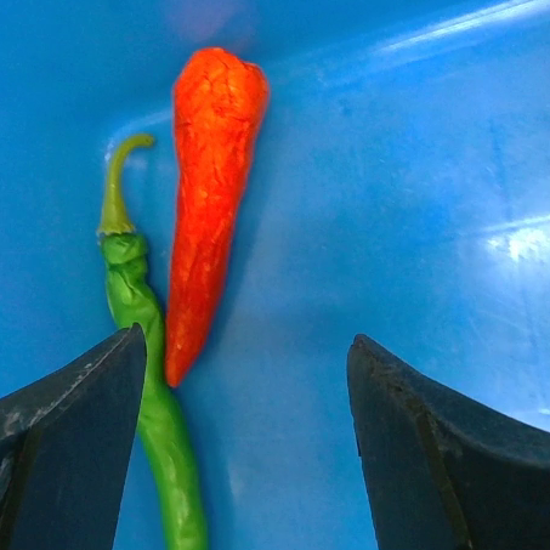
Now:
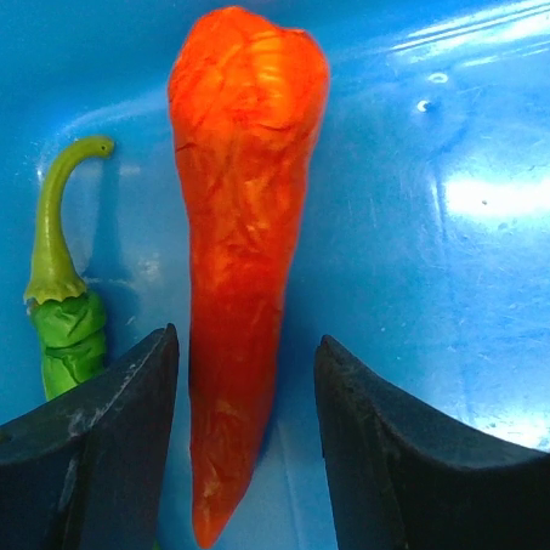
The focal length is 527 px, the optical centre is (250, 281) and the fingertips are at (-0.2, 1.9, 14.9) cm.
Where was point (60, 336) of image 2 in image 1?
[118, 256]
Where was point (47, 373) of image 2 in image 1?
[110, 282]
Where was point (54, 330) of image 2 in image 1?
[114, 252]
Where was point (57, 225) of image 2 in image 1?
[119, 188]
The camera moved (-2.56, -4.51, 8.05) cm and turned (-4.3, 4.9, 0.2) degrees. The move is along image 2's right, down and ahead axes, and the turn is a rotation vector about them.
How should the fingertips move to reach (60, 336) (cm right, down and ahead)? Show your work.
Same point in image 1: (118, 256)
Lens distortion: small
Corrected for the turn = (118, 256) rotated by (4.3, -4.9, -0.2) degrees = (68, 216)
Disparity in y = 216 - 336 = -120 px
Pixels from centre = 216 - 281 = -65 px
Depth = (focal length * move down - pixels from centre * move ahead) / disparity = (527 * (-4.51) - (-65) * 8.05) / (-120) = (-2376.77 - (-523.25)) / (-120) = -1853.52 / (-120) = 15.4 cm
Right of the camera = (x - centre x) * depth / focal length = (60 - 250) * 15.4 / 527 = -5.6 cm
Down from the camera = (y - centre y) * depth / focal length = (336 - 281) * 15.4 / 527 = 1.6 cm
From the fingertips = (right, down, depth) - fingertips = (-5.6, 1.6, 15.4) - (-0.2, 1.9, 14.9) = (-5.4, -0.3, 0.5) cm
Between the fingers? no
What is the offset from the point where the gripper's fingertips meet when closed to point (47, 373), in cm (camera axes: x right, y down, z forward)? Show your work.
Same point in image 1: (110, 282)
Lens distortion: small
Corrected for the turn = (110, 282) rotated by (4.3, -4.9, -0.2) degrees = (60, 242)
Disparity in y = 242 - 373 = -131 px
Pixels from centre = 242 - 281 = -39 px
Depth = (focal length * move down - pixels from centre * move ahead) / disparity = (527 * (-4.51) - (-39) * 8.05) / (-131) = (-2376.77 - (-313.95)) / (-131) = -2062.82 / (-131) = 15.7 cm
Right of the camera = (x - centre x) * depth / focal length = (47 - 250) * 15.7 / 527 = -6.0 cm
Down from the camera = (y - centre y) * depth / focal length = (373 - 281) * 15.7 / 527 = 2.7 cm
From the fingertips = (right, down, depth) - fingertips = (-6.0, 2.7, 15.7) - (-0.2, 1.9, 14.9) = (-5.8, 0.8, 0.8) cm
Between the fingers? no
